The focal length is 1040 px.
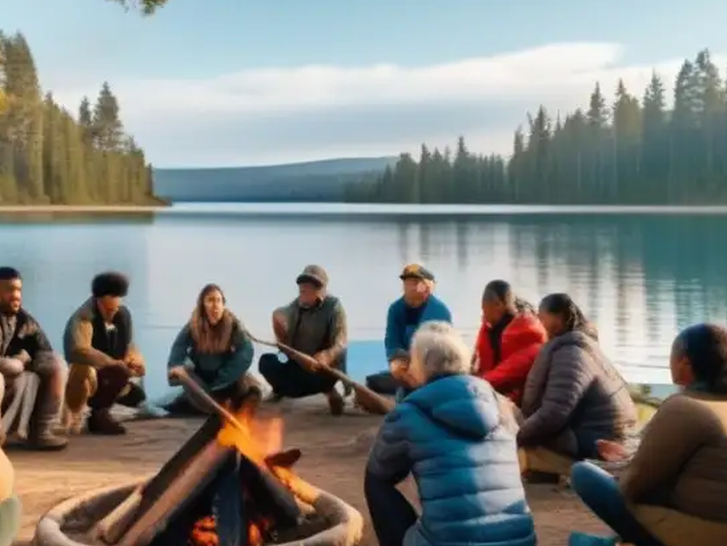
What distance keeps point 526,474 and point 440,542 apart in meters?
3.15

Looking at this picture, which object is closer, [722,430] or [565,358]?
[722,430]

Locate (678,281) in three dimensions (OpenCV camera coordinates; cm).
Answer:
(1209, 34, 4146)

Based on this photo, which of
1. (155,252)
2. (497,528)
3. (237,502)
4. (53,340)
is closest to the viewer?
(497,528)

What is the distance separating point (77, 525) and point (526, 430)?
10.5ft

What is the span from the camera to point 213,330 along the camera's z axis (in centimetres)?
999

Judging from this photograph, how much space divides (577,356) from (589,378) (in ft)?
0.70

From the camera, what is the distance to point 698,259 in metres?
54.4

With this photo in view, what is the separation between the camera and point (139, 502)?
600 cm

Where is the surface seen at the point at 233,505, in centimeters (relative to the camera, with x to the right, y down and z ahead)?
(-76, 135, 599)

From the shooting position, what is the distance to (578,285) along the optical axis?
39.8 meters

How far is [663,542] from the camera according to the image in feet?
18.3

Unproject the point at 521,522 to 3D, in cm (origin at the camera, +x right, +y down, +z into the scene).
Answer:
(75, 119, 505)

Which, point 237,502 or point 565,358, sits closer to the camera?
point 237,502

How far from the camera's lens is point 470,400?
16.0ft

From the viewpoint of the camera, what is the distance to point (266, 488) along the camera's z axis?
619 cm

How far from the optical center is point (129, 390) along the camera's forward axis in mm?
10992

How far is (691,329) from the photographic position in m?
5.51

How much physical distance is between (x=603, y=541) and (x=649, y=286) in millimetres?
34643

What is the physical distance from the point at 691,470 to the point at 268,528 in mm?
2446

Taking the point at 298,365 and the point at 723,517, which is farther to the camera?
the point at 298,365

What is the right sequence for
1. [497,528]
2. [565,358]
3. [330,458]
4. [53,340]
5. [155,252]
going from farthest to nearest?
1. [155,252]
2. [53,340]
3. [330,458]
4. [565,358]
5. [497,528]

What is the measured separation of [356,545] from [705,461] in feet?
6.42
